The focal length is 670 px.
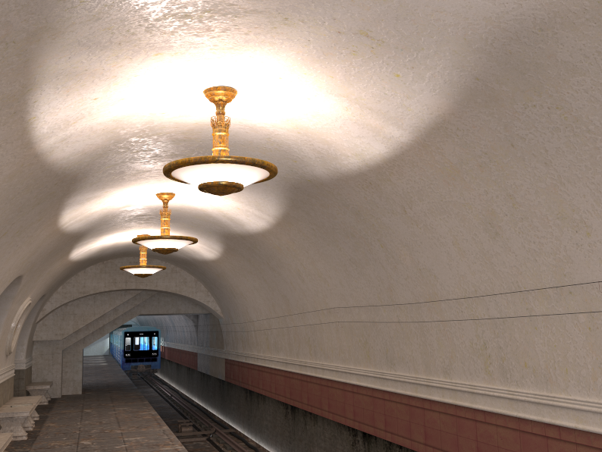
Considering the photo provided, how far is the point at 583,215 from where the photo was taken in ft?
16.5

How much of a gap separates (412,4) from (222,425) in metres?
17.8

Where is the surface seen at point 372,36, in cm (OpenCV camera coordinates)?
(51, -135, 475)

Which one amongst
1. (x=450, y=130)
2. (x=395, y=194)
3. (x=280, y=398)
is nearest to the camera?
(x=450, y=130)

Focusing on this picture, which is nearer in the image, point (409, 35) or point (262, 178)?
point (409, 35)

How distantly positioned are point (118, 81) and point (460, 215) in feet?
11.0

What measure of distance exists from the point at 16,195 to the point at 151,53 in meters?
2.74

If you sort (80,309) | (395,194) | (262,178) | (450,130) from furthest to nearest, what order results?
1. (80,309)
2. (395,194)
3. (262,178)
4. (450,130)

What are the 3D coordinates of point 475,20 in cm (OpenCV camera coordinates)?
(110, -130, 421)

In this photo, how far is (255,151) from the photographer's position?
7.89m

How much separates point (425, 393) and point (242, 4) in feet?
18.2

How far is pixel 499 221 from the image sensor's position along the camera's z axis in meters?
5.99

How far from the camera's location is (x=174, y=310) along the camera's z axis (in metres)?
22.2

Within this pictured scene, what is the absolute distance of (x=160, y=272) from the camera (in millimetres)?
19841

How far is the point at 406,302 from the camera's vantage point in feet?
27.8

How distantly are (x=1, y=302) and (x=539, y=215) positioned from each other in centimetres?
996

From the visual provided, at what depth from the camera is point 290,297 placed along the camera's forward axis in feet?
42.8

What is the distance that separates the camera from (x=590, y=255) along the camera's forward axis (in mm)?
5182

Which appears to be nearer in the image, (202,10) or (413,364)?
(202,10)

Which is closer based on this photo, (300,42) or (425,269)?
(300,42)

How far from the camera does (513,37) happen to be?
13.8 feet

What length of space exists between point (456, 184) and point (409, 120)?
813mm

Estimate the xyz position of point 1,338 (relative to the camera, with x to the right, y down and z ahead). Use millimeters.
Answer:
(-5549, 2088, 12605)
